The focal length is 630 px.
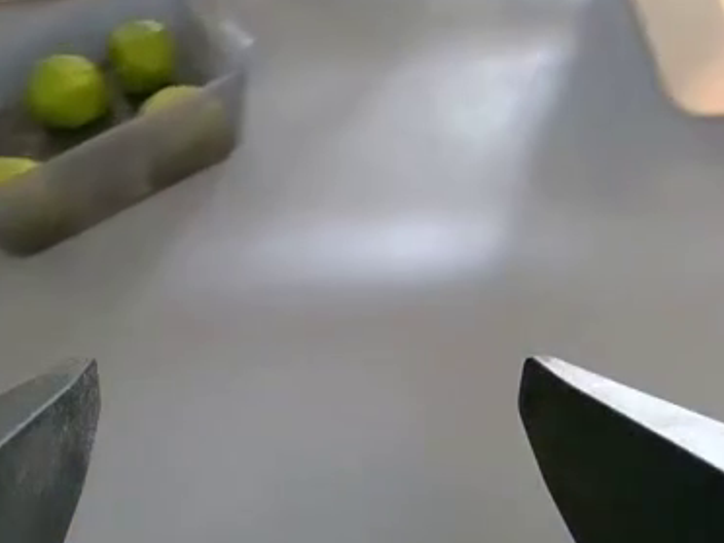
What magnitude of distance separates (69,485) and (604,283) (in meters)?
0.386

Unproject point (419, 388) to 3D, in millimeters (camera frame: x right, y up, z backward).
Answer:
(32, -68, -375)

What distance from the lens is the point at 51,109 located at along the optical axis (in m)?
0.406

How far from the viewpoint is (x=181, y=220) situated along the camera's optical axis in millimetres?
410

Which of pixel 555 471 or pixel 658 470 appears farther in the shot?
pixel 555 471

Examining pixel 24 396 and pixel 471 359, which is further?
pixel 471 359

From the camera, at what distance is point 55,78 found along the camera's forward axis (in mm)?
398

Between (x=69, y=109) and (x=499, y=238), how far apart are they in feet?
0.977

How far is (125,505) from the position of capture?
323mm

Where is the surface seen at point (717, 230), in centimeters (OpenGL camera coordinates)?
(22.8, 2.6, -45.0)

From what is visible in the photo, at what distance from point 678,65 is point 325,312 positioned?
0.305 meters

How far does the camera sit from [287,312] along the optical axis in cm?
38.7

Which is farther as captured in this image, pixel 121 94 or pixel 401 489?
pixel 121 94

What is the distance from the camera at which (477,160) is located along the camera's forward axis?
459 millimetres

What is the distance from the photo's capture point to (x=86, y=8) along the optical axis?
1.341 ft

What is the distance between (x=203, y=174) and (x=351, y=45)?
0.163 m

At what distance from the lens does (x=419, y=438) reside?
0.360 meters
